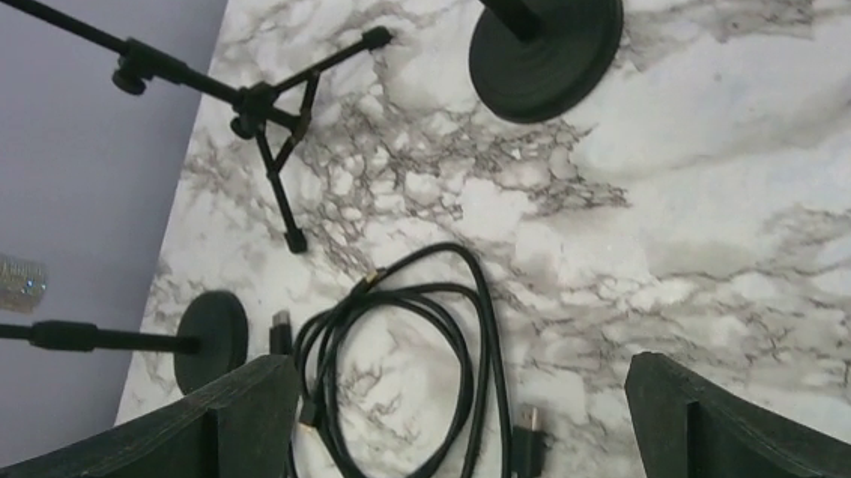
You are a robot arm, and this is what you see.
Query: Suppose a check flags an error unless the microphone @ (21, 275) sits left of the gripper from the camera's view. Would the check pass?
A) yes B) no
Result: A) yes
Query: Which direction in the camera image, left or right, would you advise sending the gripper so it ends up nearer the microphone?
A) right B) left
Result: B) left
